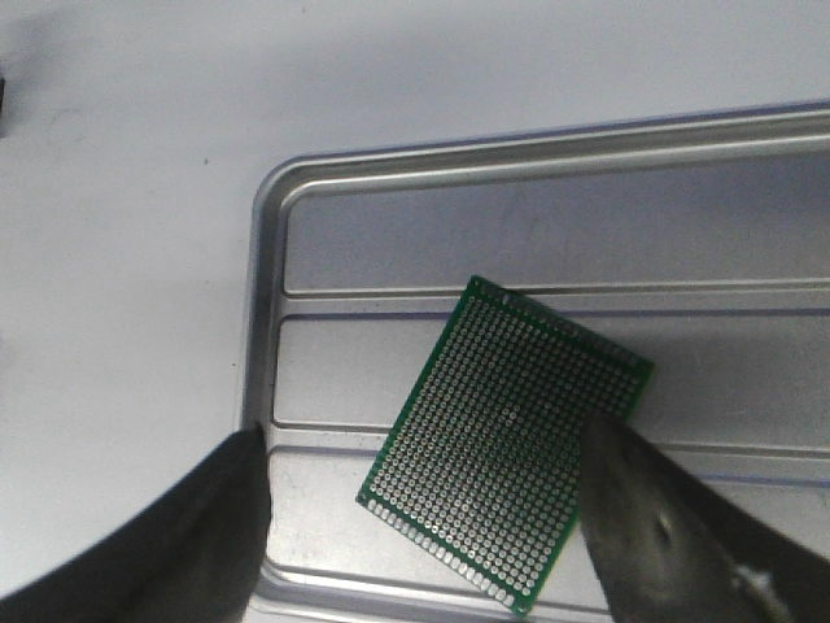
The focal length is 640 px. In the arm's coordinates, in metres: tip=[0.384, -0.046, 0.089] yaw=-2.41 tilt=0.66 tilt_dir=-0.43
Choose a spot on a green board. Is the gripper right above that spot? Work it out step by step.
Green board: at (474, 476)
Going straight down, the gripper lands at: (506, 462)
Error right in the image ≈ -0.010 m
Error up in the image ≈ -0.004 m
Image right, in the arm's axes = (cos(yaw), sin(yaw)) = (cos(-2.41), sin(-2.41)) = (-0.744, -0.668)
Image up, in the arm's axes = (-sin(yaw), cos(yaw)) = (0.668, -0.744)
Move = error right × image right + error up × image up = -0.010 × (-0.744, -0.668) + (-0.004) × (0.668, -0.744) = (0.005, 0.010) m
New position = tip + move = (0.384, -0.046) + (0.005, 0.010) = (0.389, -0.036) m
Distance to move = √(0.005² + 0.010²) = 0.011 m
Lined up (within 0.02 m)? 0.011 < 0.02, so yes
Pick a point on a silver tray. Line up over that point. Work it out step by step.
Silver tray: at (676, 234)
Going straight down, the gripper lands at: (506, 462)
Error right in the image ≈ 0.054 m
Error up in the image ≈ 0.065 m
Image right, in the arm's axes = (cos(yaw), sin(yaw)) = (cos(-2.41), sin(-2.41)) = (-0.744, -0.668)
Image up, in the arm's axes = (-sin(yaw), cos(yaw)) = (0.668, -0.744)
Move = error right × image right + error up × image up = 0.054 × (-0.744, -0.668) + 0.065 × (0.668, -0.744) = (0.003, -0.084) m
New position = tip + move = (0.384, -0.046) + (0.003, -0.084) = (0.387, -0.130) m
Distance to move = √(0.003² + (-0.084)²) = 0.084 m
Lined up before moving (within 0.02 m)? 0.084 ≥ 0.02, so no
